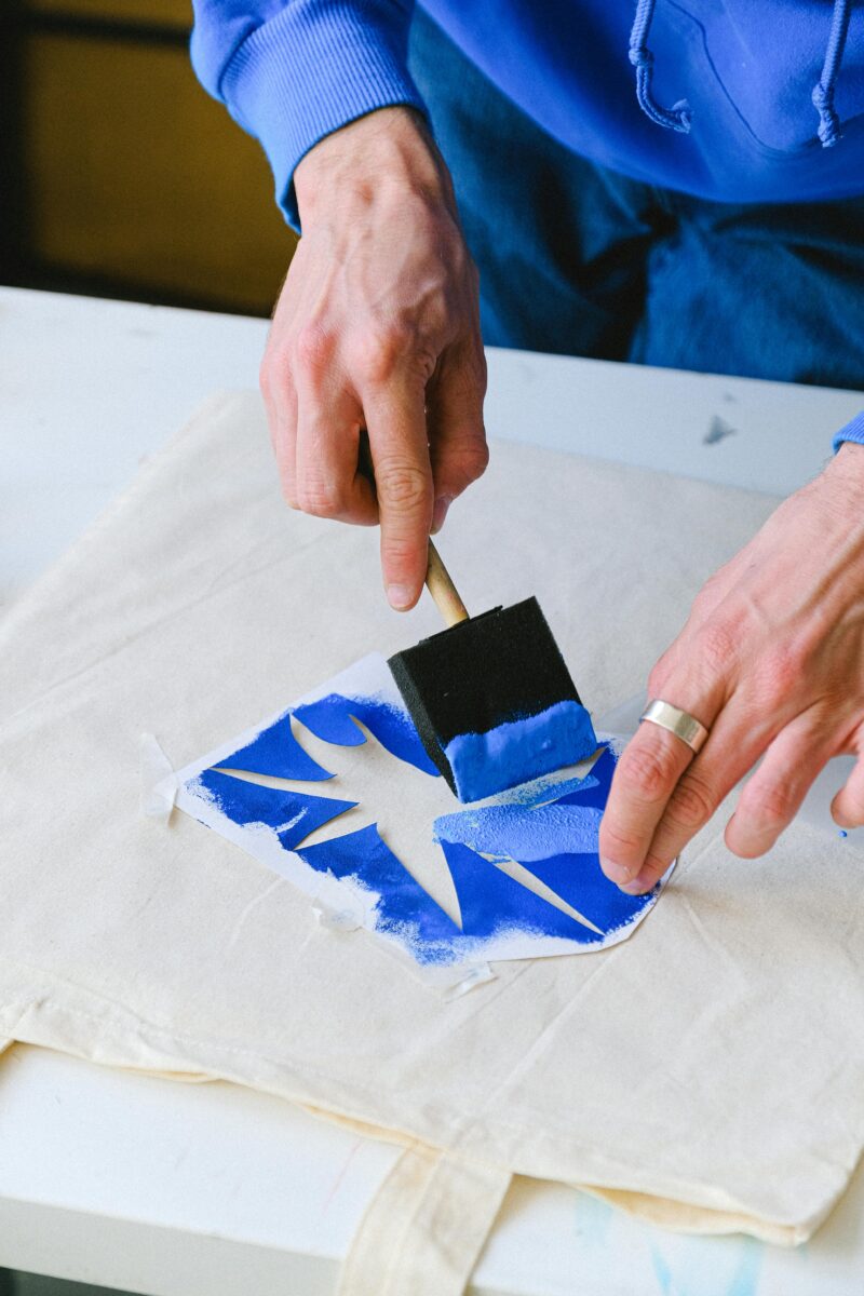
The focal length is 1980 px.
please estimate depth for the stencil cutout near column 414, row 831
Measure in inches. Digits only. 28
